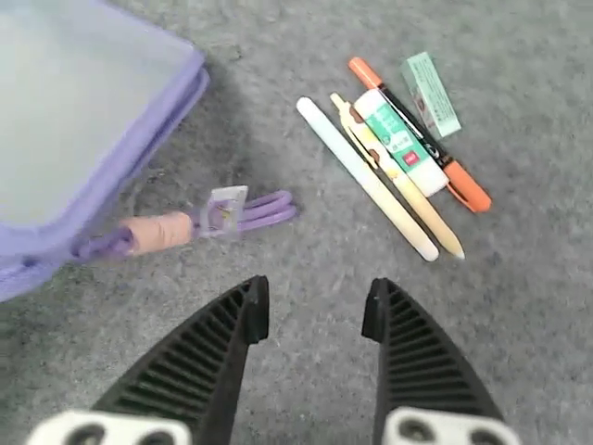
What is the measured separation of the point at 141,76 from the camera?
238 mm

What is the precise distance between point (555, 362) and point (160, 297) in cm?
27.4

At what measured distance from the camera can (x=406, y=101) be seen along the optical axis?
11.89 inches

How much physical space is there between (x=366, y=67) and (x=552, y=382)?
0.26 metres

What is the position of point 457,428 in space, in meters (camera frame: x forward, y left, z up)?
(0.073, -0.026, -0.036)

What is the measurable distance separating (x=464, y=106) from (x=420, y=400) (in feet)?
0.88

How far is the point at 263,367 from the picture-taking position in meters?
0.28

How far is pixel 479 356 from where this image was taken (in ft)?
0.95

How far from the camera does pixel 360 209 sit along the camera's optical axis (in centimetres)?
29.1

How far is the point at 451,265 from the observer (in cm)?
29.3

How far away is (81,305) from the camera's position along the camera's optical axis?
0.27 m

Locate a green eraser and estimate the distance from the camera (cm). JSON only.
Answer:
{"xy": [431, 93], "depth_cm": 28.8}

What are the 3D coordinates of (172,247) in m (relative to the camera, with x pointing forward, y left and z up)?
(0.278, 0.088, -0.016)

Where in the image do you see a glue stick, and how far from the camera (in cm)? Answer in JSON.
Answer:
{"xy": [398, 139], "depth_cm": 28.2}

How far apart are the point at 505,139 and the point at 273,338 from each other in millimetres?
217

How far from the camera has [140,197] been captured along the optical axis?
0.28 metres

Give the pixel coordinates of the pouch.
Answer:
(74, 111)

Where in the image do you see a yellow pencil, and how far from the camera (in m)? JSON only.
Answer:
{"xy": [412, 195], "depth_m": 0.286}

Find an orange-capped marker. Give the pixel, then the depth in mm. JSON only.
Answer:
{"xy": [468, 195], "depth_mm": 286}

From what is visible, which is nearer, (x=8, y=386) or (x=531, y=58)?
(x=8, y=386)

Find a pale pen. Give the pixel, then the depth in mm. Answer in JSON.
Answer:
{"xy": [366, 181], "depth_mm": 287}
